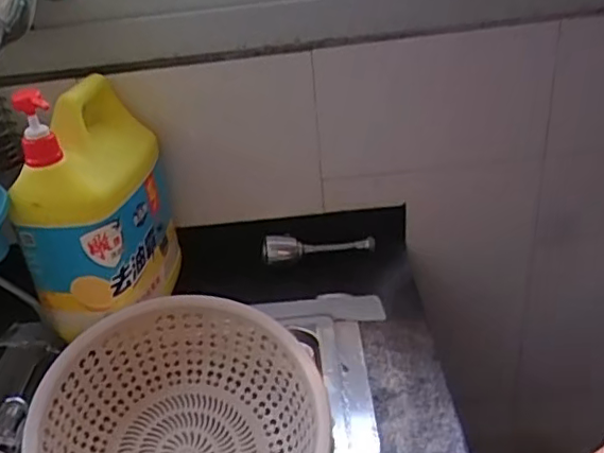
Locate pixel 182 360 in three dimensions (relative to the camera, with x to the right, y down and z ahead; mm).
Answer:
(-147, 163, 759)

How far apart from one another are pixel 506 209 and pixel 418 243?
0.133 m

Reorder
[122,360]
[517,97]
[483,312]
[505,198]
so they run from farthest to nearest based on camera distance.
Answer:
1. [483,312]
2. [505,198]
3. [517,97]
4. [122,360]

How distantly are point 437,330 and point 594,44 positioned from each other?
0.467 m

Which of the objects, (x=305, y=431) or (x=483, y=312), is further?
(x=483, y=312)

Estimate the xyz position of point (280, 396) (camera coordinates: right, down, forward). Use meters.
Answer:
(-0.025, 0.197, 0.728)

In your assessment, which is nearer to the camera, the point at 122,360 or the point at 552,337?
the point at 122,360

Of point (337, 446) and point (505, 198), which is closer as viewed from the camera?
point (337, 446)

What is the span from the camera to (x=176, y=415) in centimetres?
72.8

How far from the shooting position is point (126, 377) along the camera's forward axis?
2.409ft

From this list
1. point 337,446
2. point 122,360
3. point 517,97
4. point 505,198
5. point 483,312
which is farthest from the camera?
point 483,312

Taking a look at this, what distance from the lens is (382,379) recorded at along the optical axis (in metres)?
0.698

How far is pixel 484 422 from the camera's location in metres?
1.081

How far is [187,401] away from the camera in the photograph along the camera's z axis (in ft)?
2.439

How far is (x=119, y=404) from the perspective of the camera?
2.387 feet

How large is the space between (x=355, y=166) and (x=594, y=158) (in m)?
0.309

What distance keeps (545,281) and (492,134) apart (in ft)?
0.840

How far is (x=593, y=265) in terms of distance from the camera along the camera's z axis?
93.9cm

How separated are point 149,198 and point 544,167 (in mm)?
519

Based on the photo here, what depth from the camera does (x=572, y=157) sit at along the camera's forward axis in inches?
33.09

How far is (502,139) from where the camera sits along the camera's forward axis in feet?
2.835

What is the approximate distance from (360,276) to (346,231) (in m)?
0.074

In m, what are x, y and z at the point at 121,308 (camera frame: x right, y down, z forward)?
(-0.210, 0.095, 0.718)
